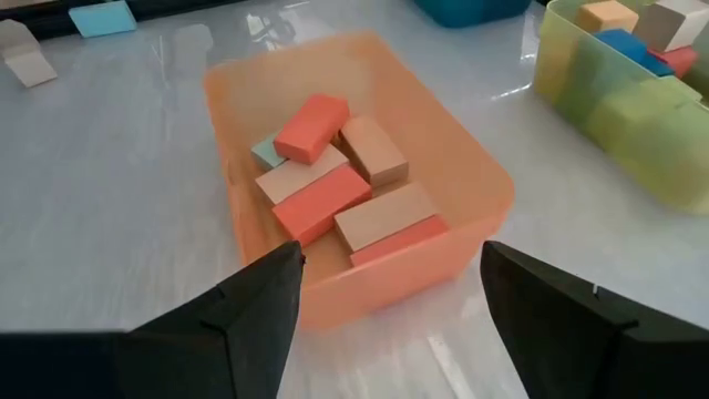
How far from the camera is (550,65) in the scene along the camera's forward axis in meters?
0.29

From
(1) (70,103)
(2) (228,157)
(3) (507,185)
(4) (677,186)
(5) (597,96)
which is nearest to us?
(3) (507,185)

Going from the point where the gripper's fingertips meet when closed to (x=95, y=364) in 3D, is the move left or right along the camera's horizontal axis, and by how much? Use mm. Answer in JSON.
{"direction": "left", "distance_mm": 36}

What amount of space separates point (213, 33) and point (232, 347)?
449 mm

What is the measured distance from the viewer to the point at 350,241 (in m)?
0.21

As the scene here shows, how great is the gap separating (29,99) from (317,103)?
311 mm

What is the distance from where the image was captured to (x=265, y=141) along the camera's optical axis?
263 mm

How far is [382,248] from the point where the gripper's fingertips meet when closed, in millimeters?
96

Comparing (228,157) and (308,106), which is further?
(308,106)

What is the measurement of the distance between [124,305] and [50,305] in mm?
46

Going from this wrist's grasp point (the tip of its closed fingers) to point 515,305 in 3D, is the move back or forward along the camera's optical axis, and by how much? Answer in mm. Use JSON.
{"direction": "back", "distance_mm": 23}

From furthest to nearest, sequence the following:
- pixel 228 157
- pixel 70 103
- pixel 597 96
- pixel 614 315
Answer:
1. pixel 70 103
2. pixel 597 96
3. pixel 228 157
4. pixel 614 315

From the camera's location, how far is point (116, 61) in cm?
39.3

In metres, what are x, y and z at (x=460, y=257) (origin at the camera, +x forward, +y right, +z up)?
(0.183, 0.054, -0.029)

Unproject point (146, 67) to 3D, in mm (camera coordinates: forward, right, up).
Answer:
(383, -221, 142)

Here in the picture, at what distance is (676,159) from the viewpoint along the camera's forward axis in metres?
0.22

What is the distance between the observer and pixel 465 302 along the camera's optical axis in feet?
0.66

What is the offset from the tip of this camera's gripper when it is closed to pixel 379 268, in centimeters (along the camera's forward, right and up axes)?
(3.9, 0.0, -1.0)

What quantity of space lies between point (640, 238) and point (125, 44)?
526 millimetres

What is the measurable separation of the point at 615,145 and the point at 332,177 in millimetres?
203

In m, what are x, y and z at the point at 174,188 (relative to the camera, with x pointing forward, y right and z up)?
(0.267, -0.133, 0.008)

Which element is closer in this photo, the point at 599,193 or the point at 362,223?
the point at 362,223

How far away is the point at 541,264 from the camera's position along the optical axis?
0.09 m

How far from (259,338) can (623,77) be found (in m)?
0.28

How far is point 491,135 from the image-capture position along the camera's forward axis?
11.27 inches

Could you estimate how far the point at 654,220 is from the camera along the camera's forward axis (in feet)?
0.75

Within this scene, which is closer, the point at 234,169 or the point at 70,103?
the point at 234,169
